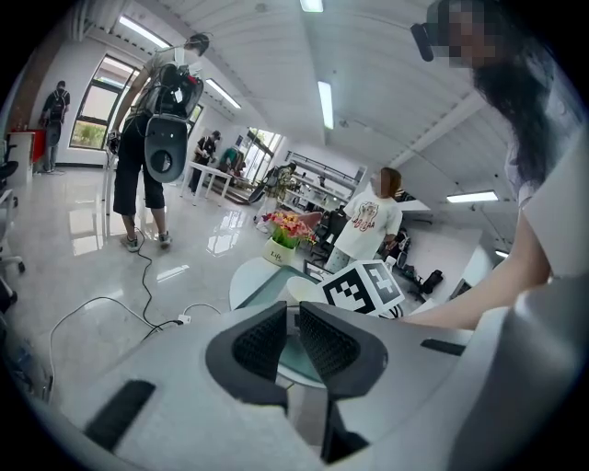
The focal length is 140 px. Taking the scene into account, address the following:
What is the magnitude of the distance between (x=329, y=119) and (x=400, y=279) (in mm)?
5027

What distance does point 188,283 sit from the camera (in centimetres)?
91.0

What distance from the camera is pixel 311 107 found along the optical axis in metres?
2.268

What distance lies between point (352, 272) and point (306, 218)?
2162mm

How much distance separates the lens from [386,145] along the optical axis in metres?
2.322

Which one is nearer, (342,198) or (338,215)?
(338,215)

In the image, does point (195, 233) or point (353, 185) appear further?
point (353, 185)

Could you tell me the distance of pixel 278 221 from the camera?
1.559 ft

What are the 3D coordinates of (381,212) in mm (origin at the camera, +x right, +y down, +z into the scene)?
(754, -200, 1107)

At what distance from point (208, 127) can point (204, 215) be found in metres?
3.407

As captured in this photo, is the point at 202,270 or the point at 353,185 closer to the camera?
the point at 202,270

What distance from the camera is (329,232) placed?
2391 millimetres

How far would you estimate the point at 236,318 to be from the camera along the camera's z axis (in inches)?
2.93

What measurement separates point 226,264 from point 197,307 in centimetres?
63.2

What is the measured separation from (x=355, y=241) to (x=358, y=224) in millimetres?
157

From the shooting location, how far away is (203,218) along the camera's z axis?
2.026 meters

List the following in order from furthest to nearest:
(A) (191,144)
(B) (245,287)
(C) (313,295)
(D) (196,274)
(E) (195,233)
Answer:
(A) (191,144), (E) (195,233), (D) (196,274), (B) (245,287), (C) (313,295)

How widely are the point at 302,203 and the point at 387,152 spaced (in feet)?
7.866

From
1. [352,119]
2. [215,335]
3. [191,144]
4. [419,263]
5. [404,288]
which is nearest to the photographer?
[215,335]

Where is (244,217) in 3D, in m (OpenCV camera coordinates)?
(-1.142, -0.405, 2.986)

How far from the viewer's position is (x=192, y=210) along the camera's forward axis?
2085 mm

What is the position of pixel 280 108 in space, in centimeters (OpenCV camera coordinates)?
(-37.3, -309.6, 266.7)

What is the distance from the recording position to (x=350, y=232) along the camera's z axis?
128.9 cm
